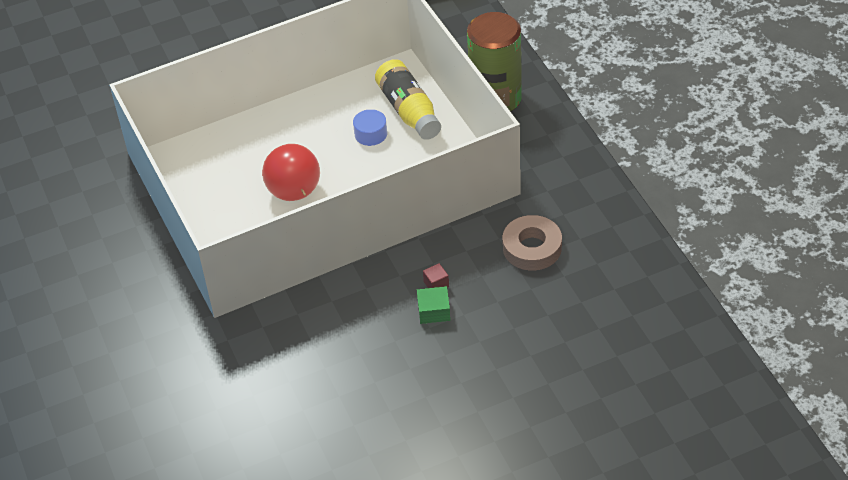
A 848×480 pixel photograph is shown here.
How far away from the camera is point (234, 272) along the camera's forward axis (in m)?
1.857

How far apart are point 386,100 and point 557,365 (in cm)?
47.0

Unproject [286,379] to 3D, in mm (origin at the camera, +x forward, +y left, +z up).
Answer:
(1832, 153, -155)

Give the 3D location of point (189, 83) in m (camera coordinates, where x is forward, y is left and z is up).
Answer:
(2.037, 0.290, 0.194)

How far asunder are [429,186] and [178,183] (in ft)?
1.097

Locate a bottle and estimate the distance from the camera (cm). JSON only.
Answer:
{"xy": [408, 98], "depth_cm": 205.1}

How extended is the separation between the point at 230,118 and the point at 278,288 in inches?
11.69

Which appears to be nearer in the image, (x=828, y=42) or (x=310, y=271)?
(x=310, y=271)

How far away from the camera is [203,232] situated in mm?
1978

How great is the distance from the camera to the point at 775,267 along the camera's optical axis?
2.930 meters

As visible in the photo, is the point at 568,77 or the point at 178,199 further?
the point at 568,77

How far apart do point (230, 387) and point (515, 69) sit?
540mm

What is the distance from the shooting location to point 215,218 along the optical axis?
1992 millimetres

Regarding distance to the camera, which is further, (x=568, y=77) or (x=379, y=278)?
(x=568, y=77)

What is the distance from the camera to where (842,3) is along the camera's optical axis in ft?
11.077

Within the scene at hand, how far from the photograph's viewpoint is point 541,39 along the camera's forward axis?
11.000 ft

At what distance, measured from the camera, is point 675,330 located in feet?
6.065

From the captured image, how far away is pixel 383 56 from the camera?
215.8 centimetres
